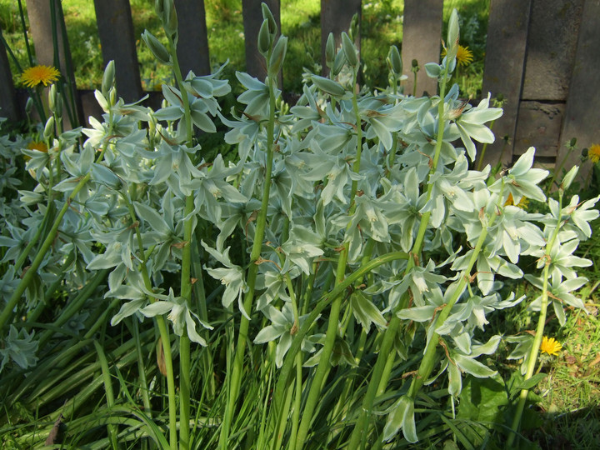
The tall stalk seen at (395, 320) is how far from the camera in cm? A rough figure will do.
60 centimeters
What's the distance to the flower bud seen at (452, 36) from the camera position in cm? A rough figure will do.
55 centimeters
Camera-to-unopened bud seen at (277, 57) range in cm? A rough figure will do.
54 centimeters
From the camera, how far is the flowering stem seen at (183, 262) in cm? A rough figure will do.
60 centimeters
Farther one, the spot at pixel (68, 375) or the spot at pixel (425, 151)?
the spot at pixel (68, 375)
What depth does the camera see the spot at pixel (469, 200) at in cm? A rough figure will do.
56 centimeters
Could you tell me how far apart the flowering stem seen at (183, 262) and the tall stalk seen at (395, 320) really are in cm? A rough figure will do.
15 centimeters
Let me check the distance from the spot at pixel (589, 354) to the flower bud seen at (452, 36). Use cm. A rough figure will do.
45 centimeters
